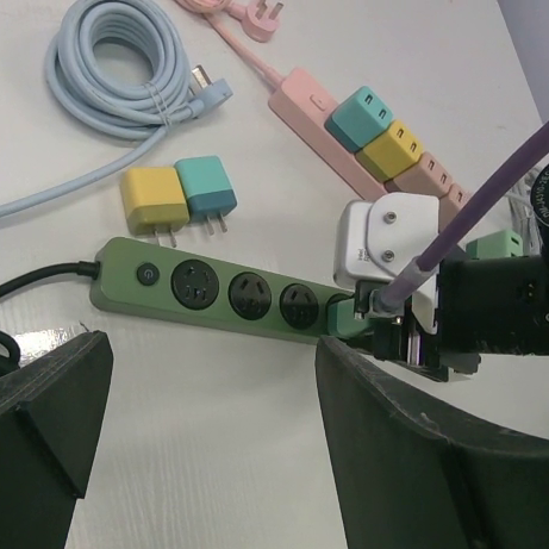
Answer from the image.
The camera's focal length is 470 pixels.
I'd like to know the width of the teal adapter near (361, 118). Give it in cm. 5.1
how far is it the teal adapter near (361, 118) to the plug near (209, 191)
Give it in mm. 165
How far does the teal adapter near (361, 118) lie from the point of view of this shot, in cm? 41.5
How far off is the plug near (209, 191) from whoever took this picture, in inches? 14.2
